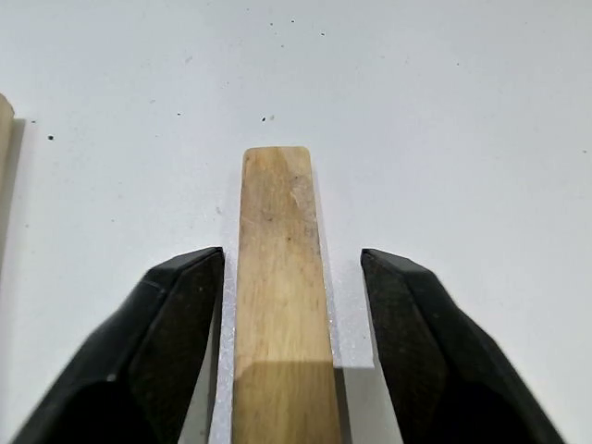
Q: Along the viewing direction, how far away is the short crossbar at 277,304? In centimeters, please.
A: Approximately 8.4 cm
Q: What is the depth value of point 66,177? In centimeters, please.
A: Approximately 11.8 cm
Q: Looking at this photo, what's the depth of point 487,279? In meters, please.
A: Approximately 0.107 m
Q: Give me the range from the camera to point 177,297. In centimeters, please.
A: Approximately 7.1 cm
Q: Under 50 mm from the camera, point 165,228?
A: Nope
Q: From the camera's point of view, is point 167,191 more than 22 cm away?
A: Nope
